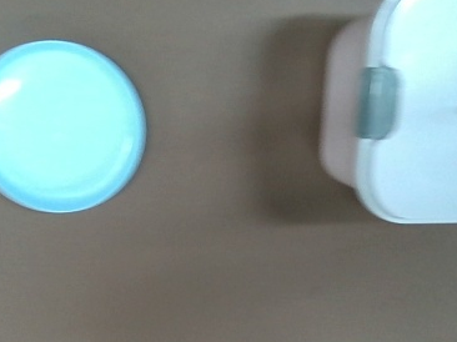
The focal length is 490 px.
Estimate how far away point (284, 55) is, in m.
0.578
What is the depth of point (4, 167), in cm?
54.0
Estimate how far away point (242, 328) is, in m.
0.670
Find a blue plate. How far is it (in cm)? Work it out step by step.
Position in the image: (56, 127)
Edge pixels: (56, 41), (56, 211)
Apparent span = 211 - 41 = 170 px
Actual span ~ 18.5 cm
Depth = focal length * actual span / apparent span = 490 * 18.5 / 170 = 53.3 cm
